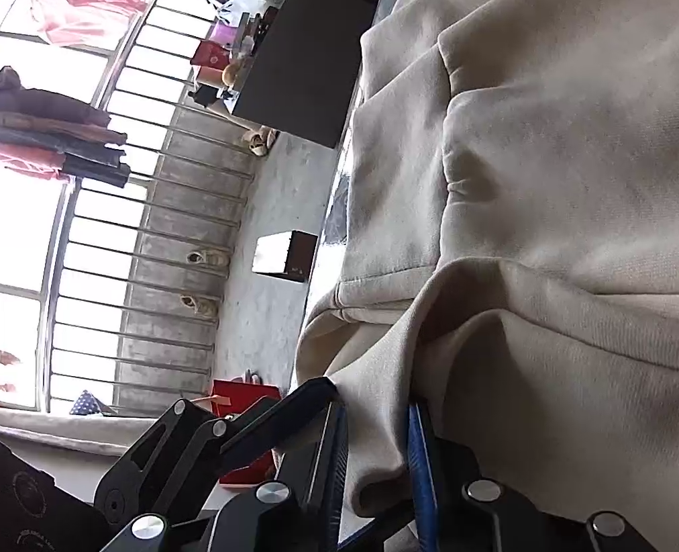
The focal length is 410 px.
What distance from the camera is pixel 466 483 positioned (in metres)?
0.074

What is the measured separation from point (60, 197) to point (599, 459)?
7.994ft

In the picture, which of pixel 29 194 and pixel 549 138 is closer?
pixel 549 138

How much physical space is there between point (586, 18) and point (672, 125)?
61 mm

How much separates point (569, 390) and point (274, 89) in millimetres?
1398

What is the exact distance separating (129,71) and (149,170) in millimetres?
643

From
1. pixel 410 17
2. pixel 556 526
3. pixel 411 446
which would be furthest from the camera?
pixel 410 17

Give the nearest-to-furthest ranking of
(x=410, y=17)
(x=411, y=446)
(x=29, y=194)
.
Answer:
1. (x=411, y=446)
2. (x=410, y=17)
3. (x=29, y=194)

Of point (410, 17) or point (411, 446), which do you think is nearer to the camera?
point (411, 446)

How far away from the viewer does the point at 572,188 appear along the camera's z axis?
102 mm

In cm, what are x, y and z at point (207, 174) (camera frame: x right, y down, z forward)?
(-77.4, -60.2, 228.7)

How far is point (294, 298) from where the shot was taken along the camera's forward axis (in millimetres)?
1535

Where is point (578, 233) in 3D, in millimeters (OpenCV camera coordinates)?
(65, -13, 99)

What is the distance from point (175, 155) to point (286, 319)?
130.8 centimetres

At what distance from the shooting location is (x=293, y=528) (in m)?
0.067

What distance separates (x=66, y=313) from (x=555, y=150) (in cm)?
244.2

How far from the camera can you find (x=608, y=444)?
0.075 m

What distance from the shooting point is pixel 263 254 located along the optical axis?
1.379 meters

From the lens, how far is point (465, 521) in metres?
0.067

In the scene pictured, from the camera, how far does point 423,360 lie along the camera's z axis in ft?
0.372

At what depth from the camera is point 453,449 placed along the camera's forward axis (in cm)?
8.8

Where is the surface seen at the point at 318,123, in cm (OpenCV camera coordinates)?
(-8.2, -54.8, 141.8)
